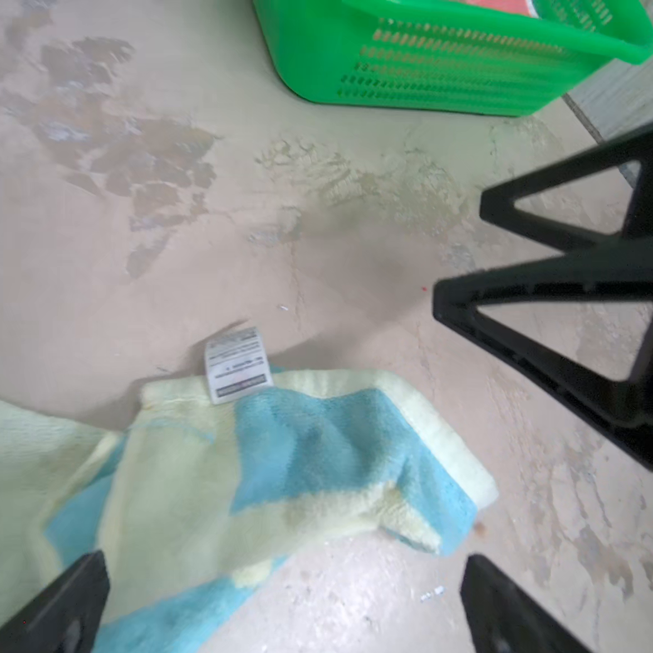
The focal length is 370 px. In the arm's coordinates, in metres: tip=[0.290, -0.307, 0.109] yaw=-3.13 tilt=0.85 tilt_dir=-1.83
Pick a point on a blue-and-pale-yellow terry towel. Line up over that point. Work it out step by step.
Blue-and-pale-yellow terry towel: at (200, 495)
Spot straight below the gripper: (239, 513)
Error right in the picture ≈ -0.015 m
Error up in the picture ≈ 0.006 m
Picture right, in the arm's axes = (cos(yaw), sin(yaw)) = (cos(-3.13), sin(-3.13)) = (-1.000, -0.012)
Picture up, in the arm's axes = (-sin(yaw), cos(yaw)) = (0.012, -1.000)
Move = error right · picture right + error up · picture up = -0.015 · (-1.000, -0.012) + 0.006 · (0.012, -1.000) = (0.015, -0.006) m
Goal = tip + move = (0.290, -0.307) + (0.015, -0.006) = (0.305, -0.313) m
Distance to move = √(0.015² + (-0.006)²) = 0.016 m
Lined up already (within 0.02 m)? 0.016 < 0.02, so yes
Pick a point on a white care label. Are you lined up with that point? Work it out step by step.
White care label: at (237, 363)
Spot straight below the gripper: (239, 513)
Error right in the picture ≈ 0.001 m
Error up in the picture ≈ 0.061 m
Picture right, in the arm's axes = (cos(yaw), sin(yaw)) = (cos(-3.13), sin(-3.13)) = (-1.000, -0.012)
Picture up, in the arm's axes = (-sin(yaw), cos(yaw)) = (0.012, -1.000)
Move = error right · picture right + error up · picture up = 0.001 · (-1.000, -0.012) + 0.061 · (0.012, -1.000) = (0.000, -0.061) m
Goal = tip + move = (0.290, -0.307) + (0.000, -0.061) = (0.290, -0.368) m
Distance to move = √(0.000² + (-0.061)²) = 0.061 m
Lined up (within 0.02 m)? 0.061 ≥ 0.02, so no
